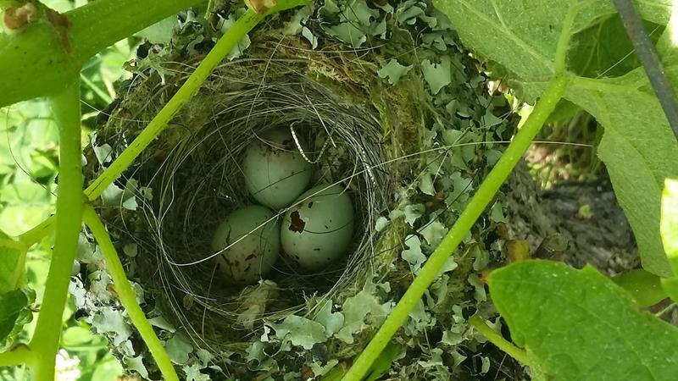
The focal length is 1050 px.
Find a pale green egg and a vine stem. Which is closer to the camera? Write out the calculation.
Pale green egg: pixel (319, 227), depth ≈ 22.4 cm
Vine stem: pixel (176, 102), depth ≈ 17.5 cm
Depths: 17.5 < 22.4
Closer: vine stem
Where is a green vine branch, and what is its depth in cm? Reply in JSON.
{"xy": [499, 340], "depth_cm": 18.1}
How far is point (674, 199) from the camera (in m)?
0.130
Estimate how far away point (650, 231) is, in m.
0.176
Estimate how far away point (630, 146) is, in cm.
16.7
